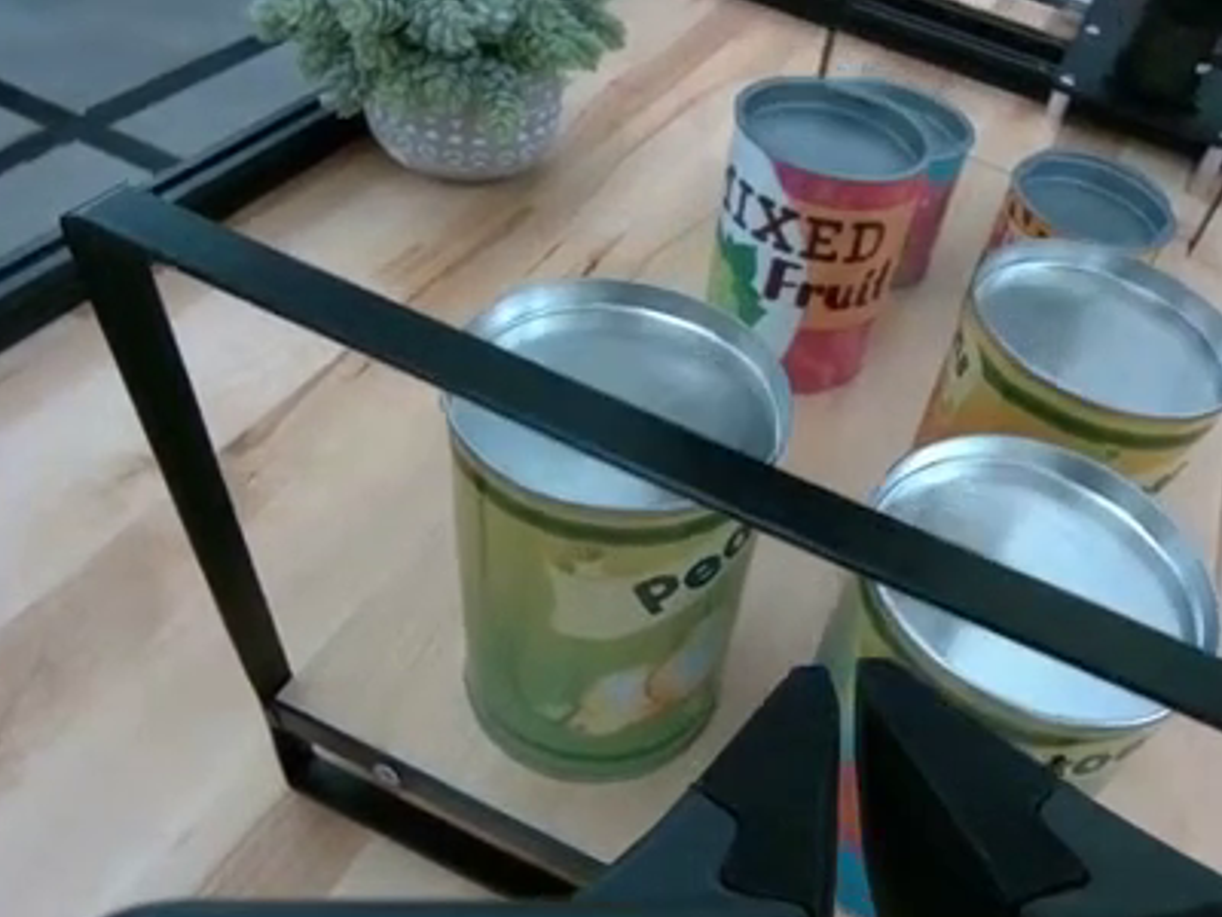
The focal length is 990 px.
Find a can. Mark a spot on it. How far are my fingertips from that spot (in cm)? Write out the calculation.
Where the fingertips would meet: pixel (841, 706), depth ≈ 11.0 cm
Can: pixel (832, 151), depth ≈ 32.0 cm
Ahead = object depth - fingertip depth = 32.0 - 11.0 = 21.0 cm
Right of the fingertips ≈ 1.7 cm
Down from the fingertips ≈ -14.3 cm
Distance = √(ahead² + right² + down²) = √(21.0² + 1.7² + (-14.3)²) = 25.5 cm
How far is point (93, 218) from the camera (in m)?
0.142
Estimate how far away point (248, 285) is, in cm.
13.9
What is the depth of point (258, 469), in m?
0.349
